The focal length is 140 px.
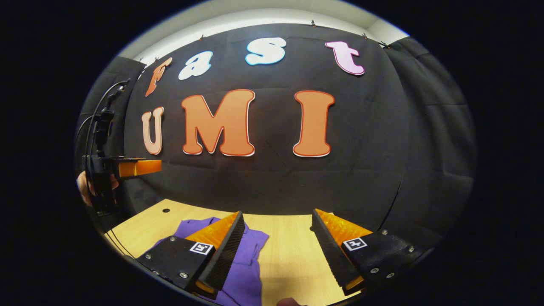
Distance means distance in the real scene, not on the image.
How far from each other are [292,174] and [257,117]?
298 millimetres

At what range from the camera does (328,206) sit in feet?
2.12

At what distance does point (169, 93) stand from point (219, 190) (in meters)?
0.65

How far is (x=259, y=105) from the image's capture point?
479 millimetres

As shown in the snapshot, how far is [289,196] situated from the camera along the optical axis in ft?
2.04

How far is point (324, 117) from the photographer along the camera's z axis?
48.5 cm

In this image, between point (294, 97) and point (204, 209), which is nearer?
point (294, 97)

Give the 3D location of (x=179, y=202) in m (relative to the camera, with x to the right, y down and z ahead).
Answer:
(-0.606, 0.335, 0.690)

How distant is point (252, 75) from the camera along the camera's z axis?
45.0cm

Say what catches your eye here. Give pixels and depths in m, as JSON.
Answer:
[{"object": "wooden table", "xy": [289, 255], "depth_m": 0.365}]

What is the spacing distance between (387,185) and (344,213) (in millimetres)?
318

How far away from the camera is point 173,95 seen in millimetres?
481

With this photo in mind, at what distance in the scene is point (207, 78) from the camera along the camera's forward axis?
1.505 feet

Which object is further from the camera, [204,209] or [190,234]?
[204,209]

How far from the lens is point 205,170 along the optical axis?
0.58 meters

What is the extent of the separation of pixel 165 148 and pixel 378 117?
107.0 centimetres

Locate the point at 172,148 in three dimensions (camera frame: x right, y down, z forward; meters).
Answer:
(-0.504, -0.051, 0.550)
